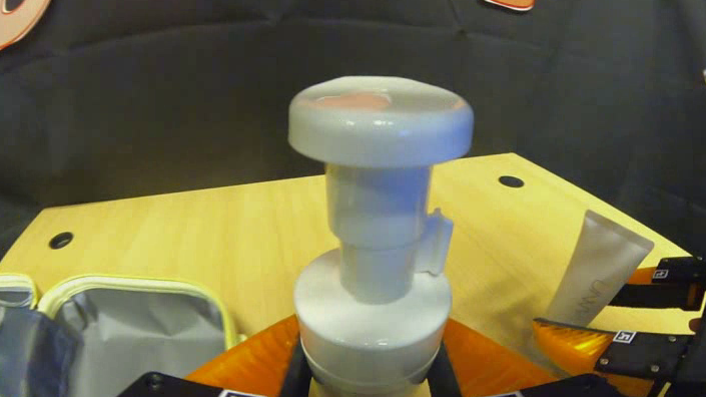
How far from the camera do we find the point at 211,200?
1.719ft

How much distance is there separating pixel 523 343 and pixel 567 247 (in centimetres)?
23.8

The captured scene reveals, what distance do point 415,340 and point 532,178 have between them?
0.652 m

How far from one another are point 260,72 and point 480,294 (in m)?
0.474

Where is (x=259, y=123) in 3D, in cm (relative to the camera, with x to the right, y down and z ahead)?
(-16.0, -14.3, 51.7)

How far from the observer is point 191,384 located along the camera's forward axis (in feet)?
0.231

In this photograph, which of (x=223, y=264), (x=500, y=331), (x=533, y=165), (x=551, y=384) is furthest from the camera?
(x=533, y=165)

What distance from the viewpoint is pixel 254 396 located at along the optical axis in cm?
7.0

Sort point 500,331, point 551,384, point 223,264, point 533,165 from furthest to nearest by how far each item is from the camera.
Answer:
point 533,165 → point 223,264 → point 500,331 → point 551,384

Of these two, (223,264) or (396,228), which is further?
(223,264)

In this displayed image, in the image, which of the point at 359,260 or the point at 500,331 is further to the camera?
the point at 500,331

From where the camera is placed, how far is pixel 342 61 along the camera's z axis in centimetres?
49.4

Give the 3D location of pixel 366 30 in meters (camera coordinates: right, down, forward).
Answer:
(0.018, -0.319, 0.470)

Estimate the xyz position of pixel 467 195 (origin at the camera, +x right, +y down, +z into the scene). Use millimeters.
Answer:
(193, -4, 517)

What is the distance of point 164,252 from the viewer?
0.392 meters

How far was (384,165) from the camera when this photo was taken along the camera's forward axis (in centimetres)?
6.0

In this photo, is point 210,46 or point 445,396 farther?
point 210,46

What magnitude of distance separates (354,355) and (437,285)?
36 mm

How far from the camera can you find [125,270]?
347mm

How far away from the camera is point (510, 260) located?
36.8 cm

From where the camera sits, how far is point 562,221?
1.546 ft

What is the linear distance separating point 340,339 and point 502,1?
698 mm

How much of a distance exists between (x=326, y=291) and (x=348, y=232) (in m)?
0.032
